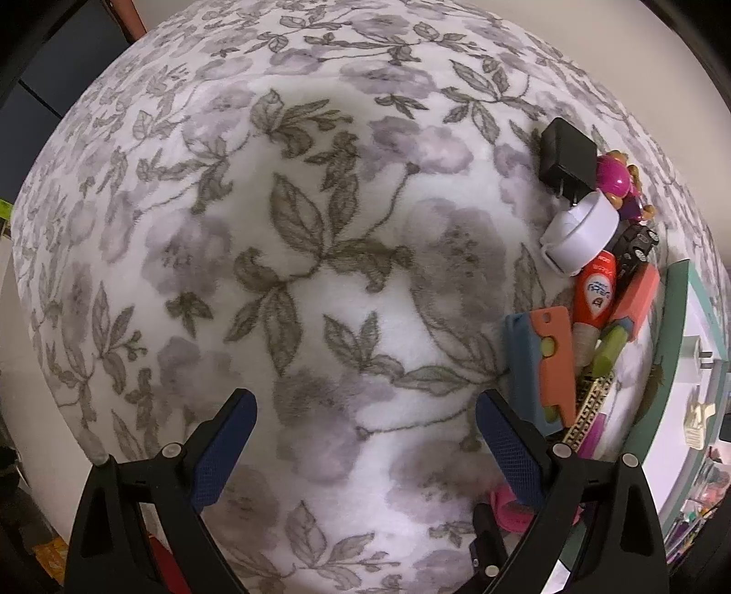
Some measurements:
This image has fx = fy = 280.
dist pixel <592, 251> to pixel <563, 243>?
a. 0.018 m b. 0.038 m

a

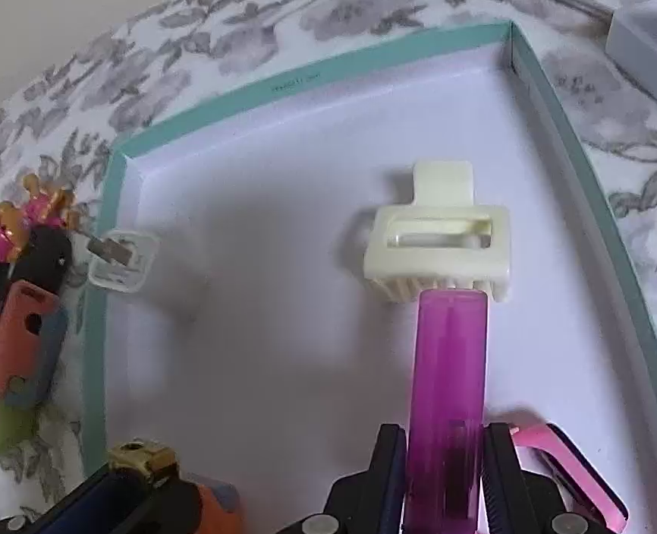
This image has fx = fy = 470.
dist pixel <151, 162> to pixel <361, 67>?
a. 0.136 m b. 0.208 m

a

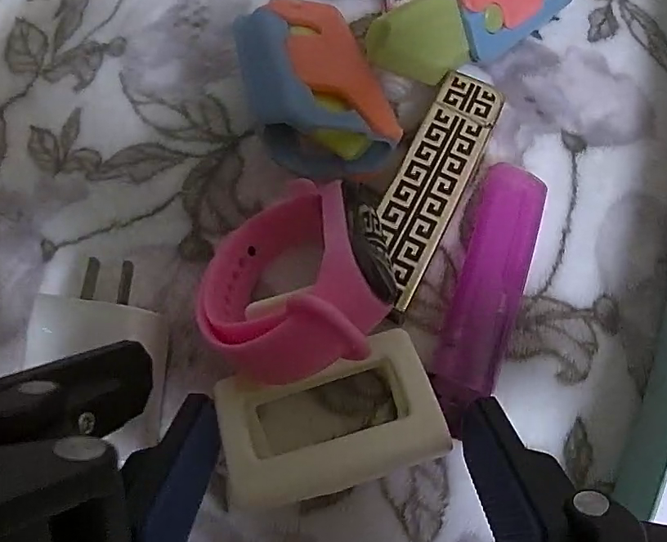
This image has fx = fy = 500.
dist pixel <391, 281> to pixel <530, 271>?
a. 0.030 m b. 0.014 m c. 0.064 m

c

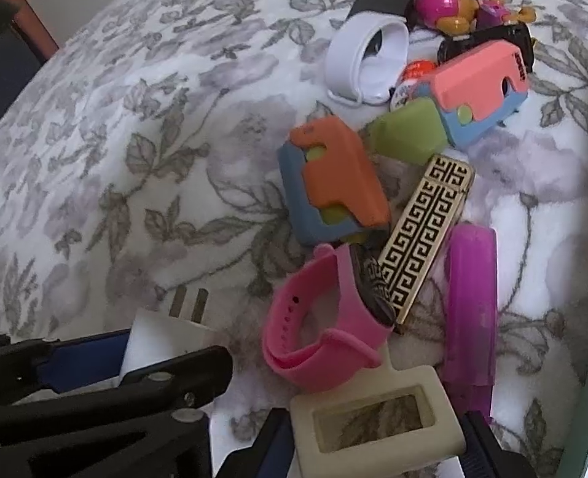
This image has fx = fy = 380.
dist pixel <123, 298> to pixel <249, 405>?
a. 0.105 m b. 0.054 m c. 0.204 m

a

